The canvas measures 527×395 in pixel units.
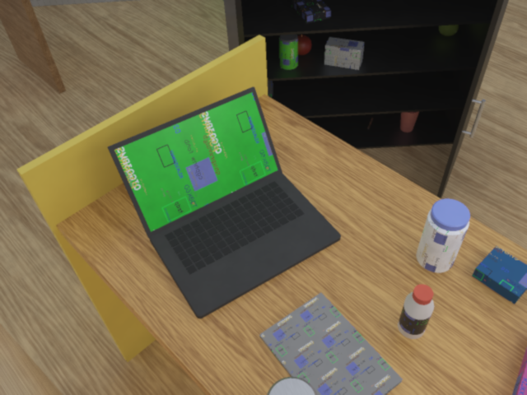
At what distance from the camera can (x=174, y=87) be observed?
3.646 feet

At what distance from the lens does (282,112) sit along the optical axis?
1.288 meters

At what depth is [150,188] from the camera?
3.300 ft

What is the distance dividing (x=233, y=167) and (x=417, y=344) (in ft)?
1.626

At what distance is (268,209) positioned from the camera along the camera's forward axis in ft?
3.481

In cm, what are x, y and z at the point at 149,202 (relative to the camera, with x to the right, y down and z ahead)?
(-22.5, 0.9, 101.1)

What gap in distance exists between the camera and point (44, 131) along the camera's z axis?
7.573ft

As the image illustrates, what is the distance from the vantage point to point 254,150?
1.089 meters

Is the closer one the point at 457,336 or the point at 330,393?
the point at 330,393

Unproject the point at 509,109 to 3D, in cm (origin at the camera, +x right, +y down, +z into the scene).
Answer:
(108.5, -38.7, 226.5)

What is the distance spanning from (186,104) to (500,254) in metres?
0.719

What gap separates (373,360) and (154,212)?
0.496 m

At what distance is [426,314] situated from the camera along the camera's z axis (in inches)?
31.95

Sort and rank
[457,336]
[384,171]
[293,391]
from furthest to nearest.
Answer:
[384,171]
[457,336]
[293,391]

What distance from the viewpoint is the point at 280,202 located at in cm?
107.2

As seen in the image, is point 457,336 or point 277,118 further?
point 277,118

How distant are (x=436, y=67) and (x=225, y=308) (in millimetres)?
1349
